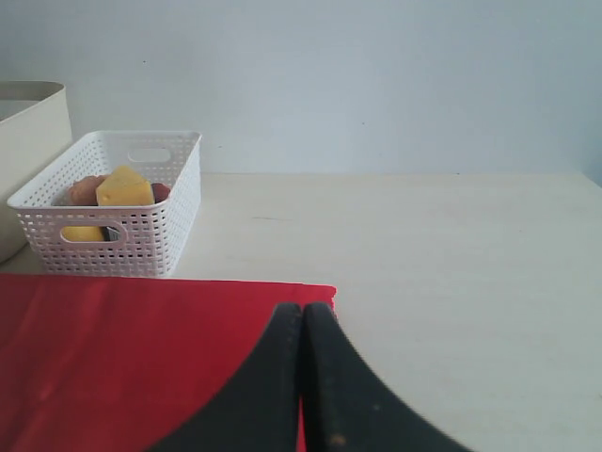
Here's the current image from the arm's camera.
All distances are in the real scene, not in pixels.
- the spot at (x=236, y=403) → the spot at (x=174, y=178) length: 22.9 in
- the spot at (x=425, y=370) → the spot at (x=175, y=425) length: 7.6 in
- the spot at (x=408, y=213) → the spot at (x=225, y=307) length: 11.5 in
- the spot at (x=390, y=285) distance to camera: 18.3 in
